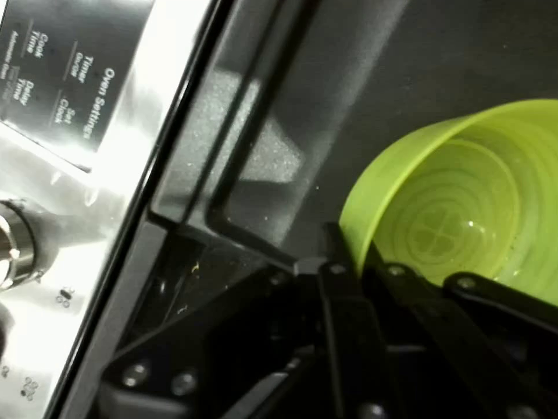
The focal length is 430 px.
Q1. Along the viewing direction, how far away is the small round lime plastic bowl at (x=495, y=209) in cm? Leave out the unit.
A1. 19.6

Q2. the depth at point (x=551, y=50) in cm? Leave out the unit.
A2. 18.7

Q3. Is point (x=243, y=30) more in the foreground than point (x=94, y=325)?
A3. Yep

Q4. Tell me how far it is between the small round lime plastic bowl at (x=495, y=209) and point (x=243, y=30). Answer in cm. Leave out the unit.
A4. 13.8

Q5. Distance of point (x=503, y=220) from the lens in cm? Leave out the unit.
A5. 19.7

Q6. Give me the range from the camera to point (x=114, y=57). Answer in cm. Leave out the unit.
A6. 21.3

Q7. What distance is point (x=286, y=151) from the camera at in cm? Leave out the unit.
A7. 20.2

